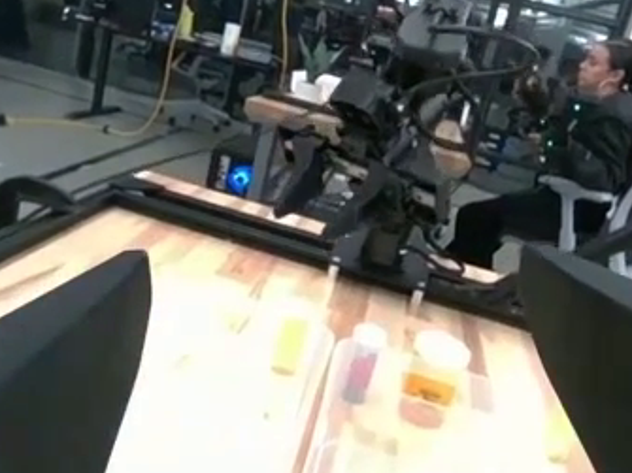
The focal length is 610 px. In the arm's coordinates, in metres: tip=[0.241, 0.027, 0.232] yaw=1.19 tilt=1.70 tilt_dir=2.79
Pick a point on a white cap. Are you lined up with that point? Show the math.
White cap: pixel (444, 351)
Going straight down, the gripper lands: below the picture
Error right in the picture ≈ 0.176 m
Error up in the picture ≈ 0.355 m
Picture right, in the arm's axes = (cos(yaw), sin(yaw)) = (cos(1.19), sin(1.19)) = (0.372, 0.928)
Picture up, in the arm's axes = (-sin(yaw), cos(yaw)) = (-0.928, 0.372)
Move = error right × picture right + error up × picture up = 0.176 × (0.372, 0.928) + 0.355 × (-0.928, 0.372) = (-0.264, 0.295) m
New position = tip + move = (0.241, 0.027) + (-0.264, 0.295) = (-0.023, 0.322) m
Distance to move = √((-0.264)² + 0.295²) = 0.396 m
Lined up (within 0.02 m)? 0.396 ≥ 0.02, so no
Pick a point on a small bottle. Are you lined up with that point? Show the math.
Small bottle: pixel (368, 342)
Going straight down, the gripper lands: below the picture
Error right in the picture ≈ 0.113 m
Error up in the picture ≈ 0.355 m
Picture right, in the arm's axes = (cos(yaw), sin(yaw)) = (cos(1.19), sin(1.19)) = (0.372, 0.928)
Picture up, in the arm's axes = (-sin(yaw), cos(yaw)) = (-0.928, 0.372)
Move = error right × picture right + error up × picture up = 0.113 × (0.372, 0.928) + 0.355 × (-0.928, 0.372) = (-0.287, 0.237) m
New position = tip + move = (0.241, 0.027) + (-0.287, 0.237) = (-0.046, 0.264) m
Distance to move = √((-0.287)² + 0.237²) = 0.372 m
Lined up (within 0.02 m)? 0.372 ≥ 0.02, so no
